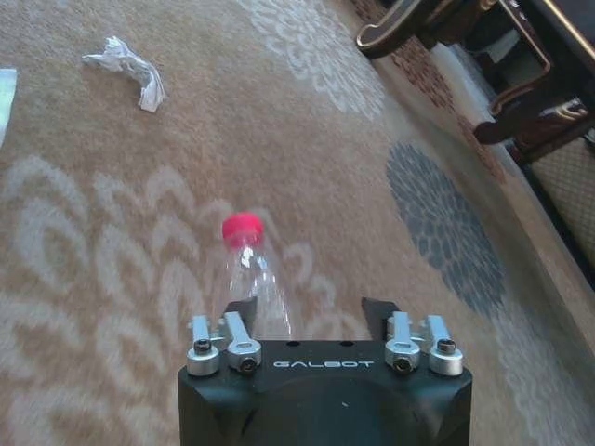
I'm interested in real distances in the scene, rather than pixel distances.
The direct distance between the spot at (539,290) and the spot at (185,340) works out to 989mm.
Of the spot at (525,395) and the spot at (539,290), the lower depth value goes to the spot at (525,395).
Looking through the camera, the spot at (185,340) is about 258mm away.
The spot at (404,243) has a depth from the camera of 558mm.
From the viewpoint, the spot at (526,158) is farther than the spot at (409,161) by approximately 940mm.
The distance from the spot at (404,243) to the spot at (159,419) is 429mm.
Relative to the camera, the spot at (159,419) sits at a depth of 223mm.
